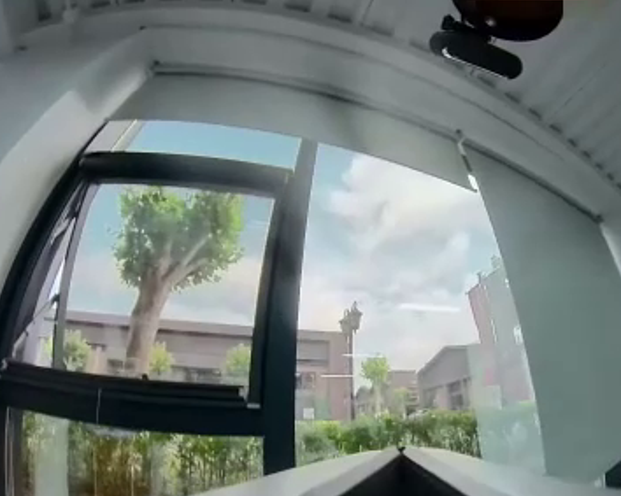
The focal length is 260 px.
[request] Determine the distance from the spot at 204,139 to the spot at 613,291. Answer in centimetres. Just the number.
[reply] 260.8
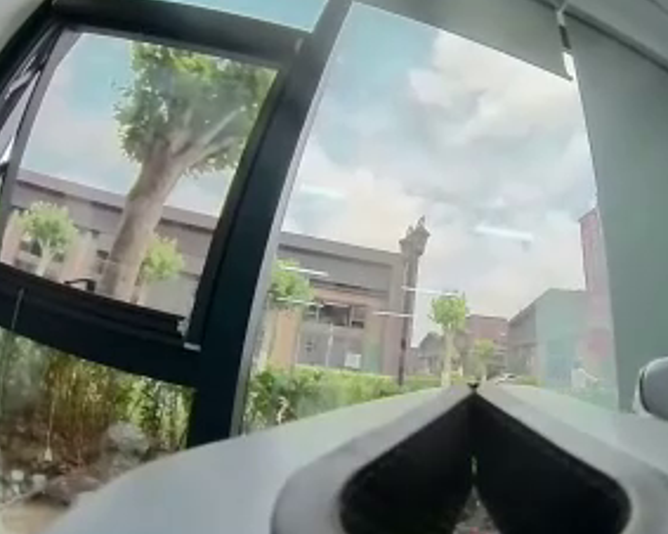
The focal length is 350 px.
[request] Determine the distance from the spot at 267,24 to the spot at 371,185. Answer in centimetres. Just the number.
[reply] 59.0
